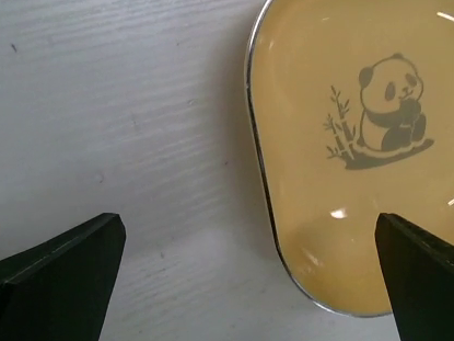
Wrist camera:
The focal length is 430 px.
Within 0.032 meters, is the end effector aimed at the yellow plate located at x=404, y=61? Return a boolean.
False

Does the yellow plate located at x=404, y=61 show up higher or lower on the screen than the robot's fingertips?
Higher

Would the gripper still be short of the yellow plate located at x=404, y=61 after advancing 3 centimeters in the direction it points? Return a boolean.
True

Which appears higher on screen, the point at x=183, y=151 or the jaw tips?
The point at x=183, y=151

